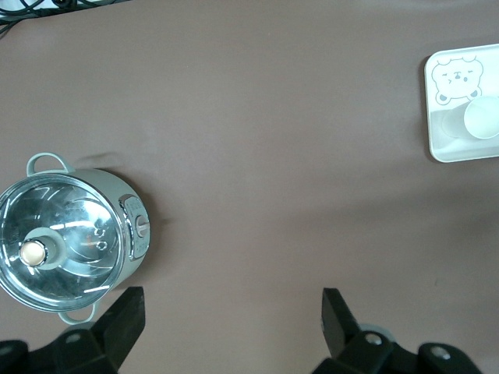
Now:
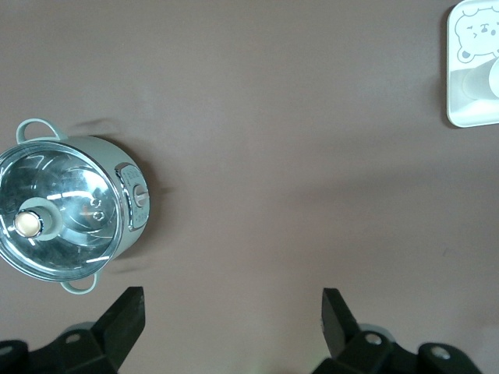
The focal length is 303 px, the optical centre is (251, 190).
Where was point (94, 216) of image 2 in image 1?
[97, 245]
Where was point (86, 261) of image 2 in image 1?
[85, 291]
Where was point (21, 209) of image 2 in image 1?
[27, 239]
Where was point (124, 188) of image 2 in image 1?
[127, 218]
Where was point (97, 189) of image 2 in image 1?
[99, 220]
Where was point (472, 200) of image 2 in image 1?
[459, 231]
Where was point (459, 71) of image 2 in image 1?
[438, 112]
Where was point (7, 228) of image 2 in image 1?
[9, 258]
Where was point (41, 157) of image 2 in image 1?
[47, 189]
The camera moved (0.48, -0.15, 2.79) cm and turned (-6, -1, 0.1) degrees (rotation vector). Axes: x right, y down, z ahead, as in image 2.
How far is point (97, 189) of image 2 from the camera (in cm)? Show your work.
Match in image 1: (99, 220)
Lens distortion: small
With the camera's turn undone = (99, 220) rotated by (6, 1, -0.1) degrees = (106, 188)
Disparity in x = 106 - 97 = 9 px, too small to triangulate
Depth by eye ≈ 54.6 cm
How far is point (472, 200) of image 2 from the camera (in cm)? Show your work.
Match in image 1: (459, 231)
Lens distortion: small
With the camera's turn undone = (459, 231) rotated by (6, 1, -0.1) degrees = (465, 199)
Disparity in x = 465 - 472 = -7 px, too small to triangulate
Depth by eye ≈ 60.4 cm
